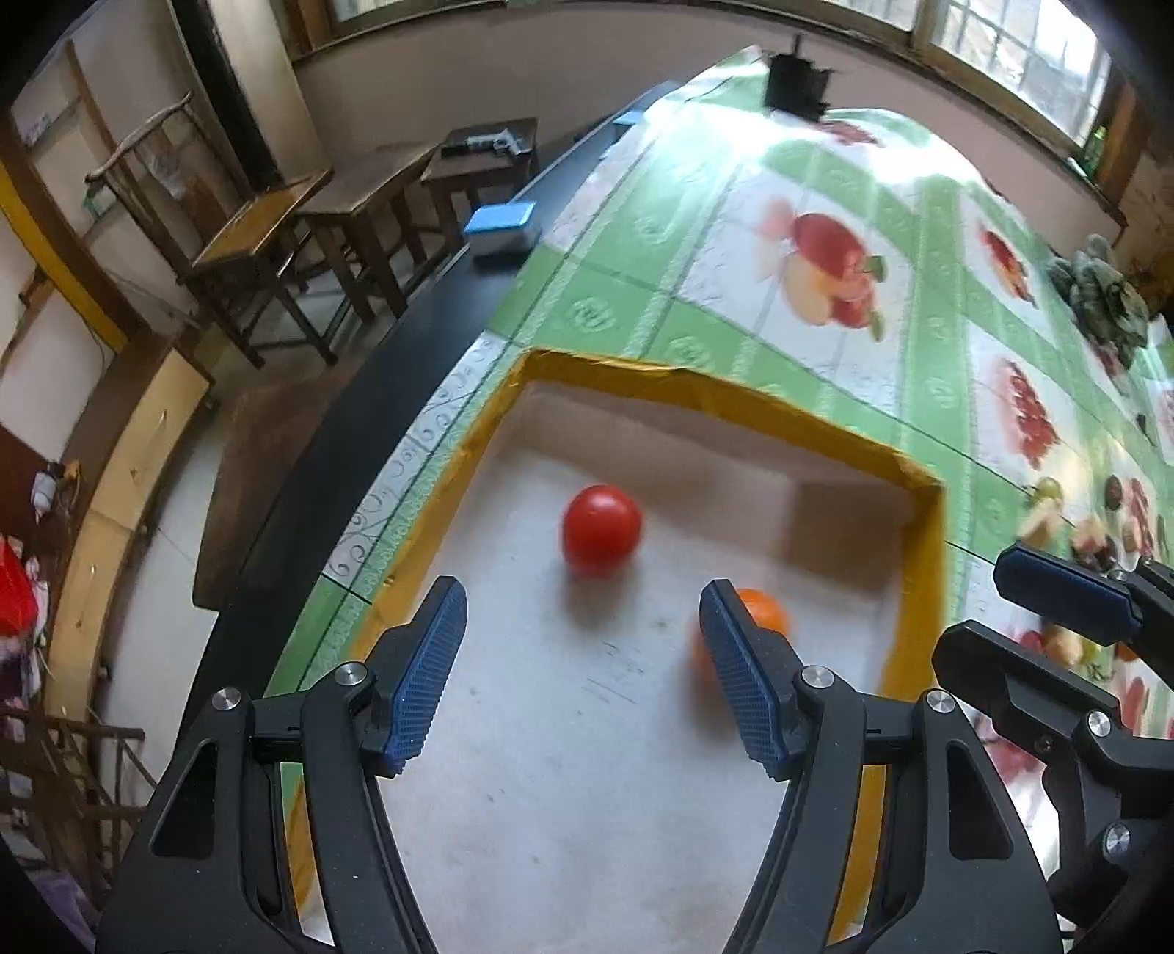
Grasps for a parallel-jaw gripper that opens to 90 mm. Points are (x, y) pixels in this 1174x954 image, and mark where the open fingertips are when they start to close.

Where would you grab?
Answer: [[533, 536], [666, 545]]

